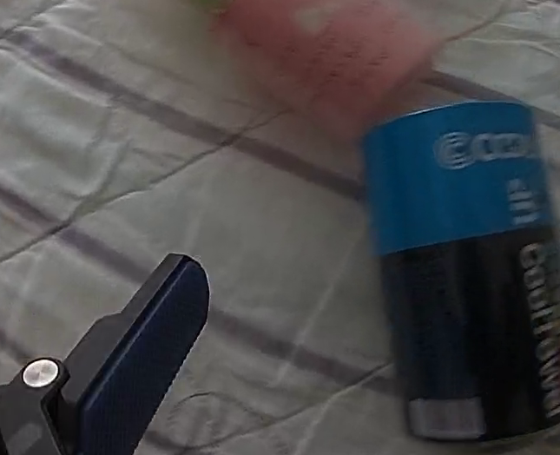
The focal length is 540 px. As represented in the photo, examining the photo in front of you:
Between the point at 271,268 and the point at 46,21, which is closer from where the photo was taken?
the point at 271,268

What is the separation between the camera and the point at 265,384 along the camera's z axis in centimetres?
21.0

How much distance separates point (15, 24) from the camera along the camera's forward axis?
246mm

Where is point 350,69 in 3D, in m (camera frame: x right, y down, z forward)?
(0.023, -0.052, 0.171)

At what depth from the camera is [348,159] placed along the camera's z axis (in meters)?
0.22

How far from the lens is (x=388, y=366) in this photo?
0.20 metres

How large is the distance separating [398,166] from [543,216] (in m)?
0.05

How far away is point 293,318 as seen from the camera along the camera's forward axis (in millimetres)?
211

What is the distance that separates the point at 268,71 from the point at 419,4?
0.09m

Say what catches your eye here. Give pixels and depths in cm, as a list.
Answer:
- pink cup (321, 30): 16.9 cm
- round striped table (106, 89): 23.5 cm

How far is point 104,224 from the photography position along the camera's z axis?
226 millimetres

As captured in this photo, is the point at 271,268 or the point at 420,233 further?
the point at 271,268

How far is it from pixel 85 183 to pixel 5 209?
47 millimetres

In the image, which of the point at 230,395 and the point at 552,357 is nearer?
the point at 552,357

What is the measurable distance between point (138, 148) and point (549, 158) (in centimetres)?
17.7

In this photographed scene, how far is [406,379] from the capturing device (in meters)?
0.17

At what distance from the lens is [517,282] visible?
14.7 centimetres

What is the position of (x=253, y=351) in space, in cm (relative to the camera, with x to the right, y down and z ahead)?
(-1.2, 5.0, 21.2)
